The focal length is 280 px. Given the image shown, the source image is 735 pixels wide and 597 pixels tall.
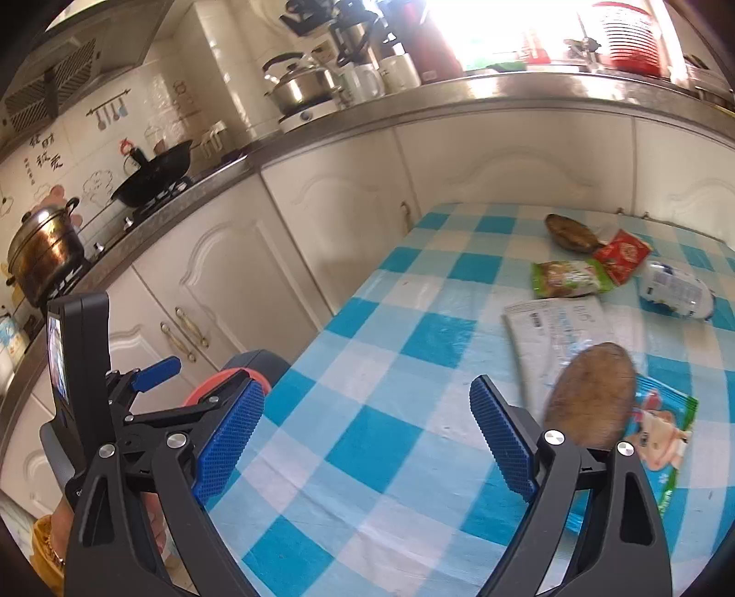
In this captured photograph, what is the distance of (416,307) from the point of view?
29.0cm

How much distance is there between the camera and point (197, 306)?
1.946 ft

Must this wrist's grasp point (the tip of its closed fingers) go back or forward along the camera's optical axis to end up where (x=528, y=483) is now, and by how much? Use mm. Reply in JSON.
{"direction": "back", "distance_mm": 72}

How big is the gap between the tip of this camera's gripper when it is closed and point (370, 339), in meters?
0.15

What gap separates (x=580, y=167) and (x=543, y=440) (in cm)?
42.7

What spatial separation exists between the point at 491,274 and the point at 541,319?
3.89 inches

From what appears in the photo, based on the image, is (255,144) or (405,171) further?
(255,144)

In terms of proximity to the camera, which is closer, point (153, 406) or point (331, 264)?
point (153, 406)

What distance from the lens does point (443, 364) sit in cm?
22.5

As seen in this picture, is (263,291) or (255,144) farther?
(255,144)

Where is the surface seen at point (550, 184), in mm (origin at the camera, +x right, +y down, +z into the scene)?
(281, -187, 347)

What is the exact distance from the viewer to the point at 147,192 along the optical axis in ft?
1.89

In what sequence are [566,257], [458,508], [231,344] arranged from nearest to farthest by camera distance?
[458,508] → [566,257] → [231,344]

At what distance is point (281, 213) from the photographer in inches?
29.26

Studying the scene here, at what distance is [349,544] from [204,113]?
1.39m

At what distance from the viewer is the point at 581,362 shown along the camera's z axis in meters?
0.15

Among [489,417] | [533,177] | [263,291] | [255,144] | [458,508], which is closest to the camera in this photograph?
[489,417]

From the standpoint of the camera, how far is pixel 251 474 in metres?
0.19

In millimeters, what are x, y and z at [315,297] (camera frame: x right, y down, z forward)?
(-177, -22, 913)

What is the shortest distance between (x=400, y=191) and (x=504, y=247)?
26.2 cm

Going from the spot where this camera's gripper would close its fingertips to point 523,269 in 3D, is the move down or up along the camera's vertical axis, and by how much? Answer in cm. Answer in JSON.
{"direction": "up", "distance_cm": 7.5}

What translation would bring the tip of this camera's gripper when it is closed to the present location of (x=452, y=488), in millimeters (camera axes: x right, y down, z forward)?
(51, 80, 16)

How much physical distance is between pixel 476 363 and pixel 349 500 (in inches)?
5.64

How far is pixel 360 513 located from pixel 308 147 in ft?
2.05

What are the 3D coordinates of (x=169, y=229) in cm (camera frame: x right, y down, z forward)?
(-44.8, -16.7, 50.3)

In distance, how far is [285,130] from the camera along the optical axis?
0.75 metres

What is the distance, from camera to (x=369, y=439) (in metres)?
0.19
